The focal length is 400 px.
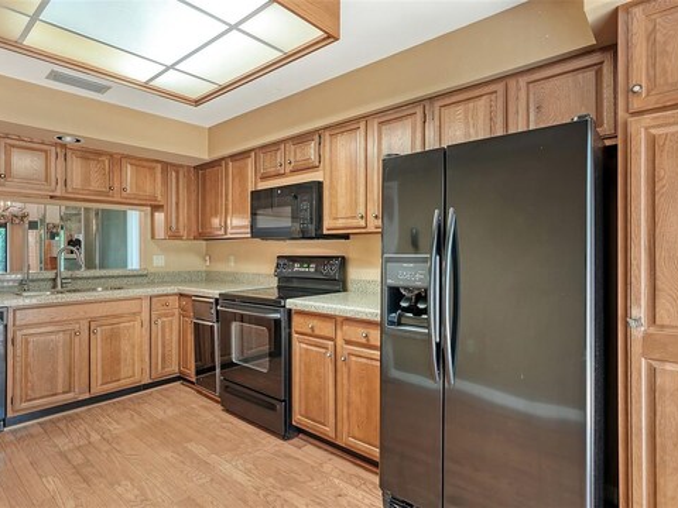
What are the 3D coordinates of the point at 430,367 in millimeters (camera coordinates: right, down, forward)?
(391, 490, 1713)

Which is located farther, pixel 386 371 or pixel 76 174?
pixel 76 174

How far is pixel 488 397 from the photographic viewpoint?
61.6 inches

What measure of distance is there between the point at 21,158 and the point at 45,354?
4.87 ft

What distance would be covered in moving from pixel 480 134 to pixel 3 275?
365cm

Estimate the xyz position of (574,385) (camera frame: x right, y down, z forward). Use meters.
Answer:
(0.81, 0.45, 1.37)

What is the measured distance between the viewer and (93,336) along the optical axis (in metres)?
3.07

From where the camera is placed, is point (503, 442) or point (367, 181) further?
point (367, 181)

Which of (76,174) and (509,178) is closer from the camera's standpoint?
(509,178)

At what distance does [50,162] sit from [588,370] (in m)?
3.75

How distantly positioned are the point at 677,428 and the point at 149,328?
3.46 metres

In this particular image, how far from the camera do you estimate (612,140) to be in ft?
5.61

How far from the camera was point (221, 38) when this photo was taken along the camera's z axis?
6.83 feet

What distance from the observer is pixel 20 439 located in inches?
101

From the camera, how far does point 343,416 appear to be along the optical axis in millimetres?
2305

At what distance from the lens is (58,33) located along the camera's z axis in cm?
197

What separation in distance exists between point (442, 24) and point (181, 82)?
1.70m

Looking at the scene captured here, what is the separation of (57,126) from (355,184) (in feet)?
7.25

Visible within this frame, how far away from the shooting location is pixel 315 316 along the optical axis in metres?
2.43

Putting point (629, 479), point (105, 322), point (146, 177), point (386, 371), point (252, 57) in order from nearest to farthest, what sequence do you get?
1. point (629, 479)
2. point (386, 371)
3. point (252, 57)
4. point (105, 322)
5. point (146, 177)

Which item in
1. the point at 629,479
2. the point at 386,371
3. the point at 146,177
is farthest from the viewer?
the point at 146,177

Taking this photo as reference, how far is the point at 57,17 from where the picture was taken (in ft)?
6.01

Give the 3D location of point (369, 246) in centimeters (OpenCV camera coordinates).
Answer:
(22, -6, 296)
